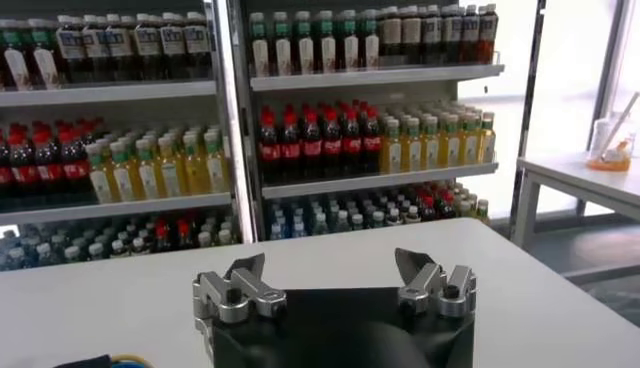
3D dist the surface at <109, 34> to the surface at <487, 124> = 1.27 m
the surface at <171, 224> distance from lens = 1.21 m
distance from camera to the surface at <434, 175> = 1.19 m
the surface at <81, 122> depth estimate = 1.20 m
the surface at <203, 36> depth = 1.01 m
